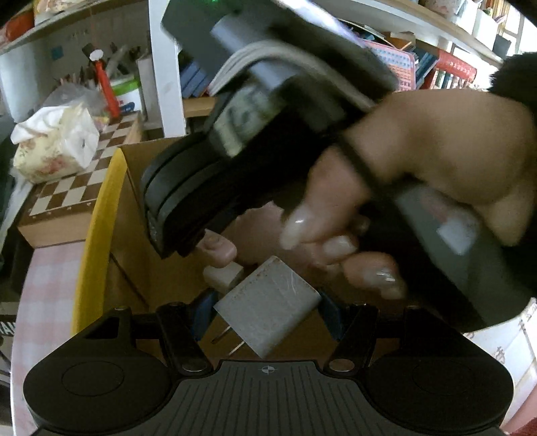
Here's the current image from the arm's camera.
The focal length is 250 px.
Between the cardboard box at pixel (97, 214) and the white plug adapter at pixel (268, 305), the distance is 121 mm.
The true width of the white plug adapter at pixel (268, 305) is 47 mm.
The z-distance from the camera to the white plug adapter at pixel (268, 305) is 132 mm.
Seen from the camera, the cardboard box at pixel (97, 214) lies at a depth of 133 mm.
